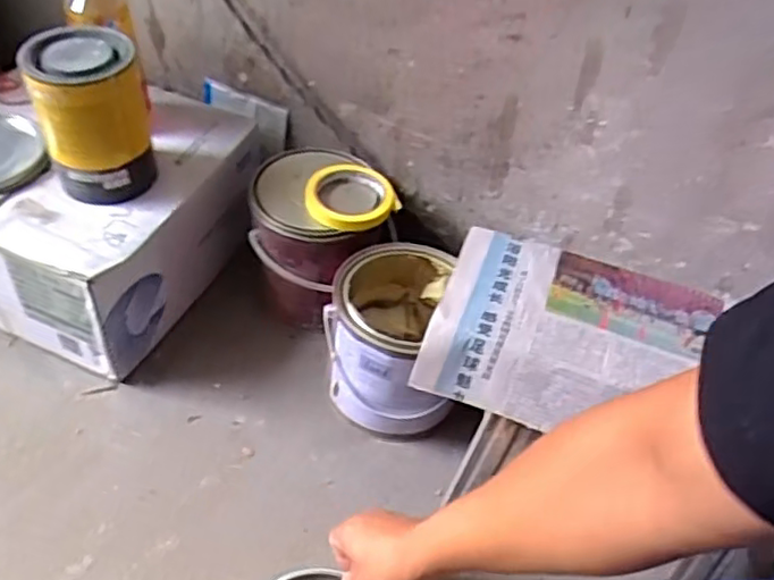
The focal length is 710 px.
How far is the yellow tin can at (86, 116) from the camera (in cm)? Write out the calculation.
Opposite edges: (66, 26), (125, 202)
Actual size ≈ 19.5 cm
Size in pixels = √((125 − 66)² + (202 − 26)²) = 186 px
Distance = focal length × actual size ÷ size in pixels = 710 × 19.5 ÷ 186 = 74.4 cm
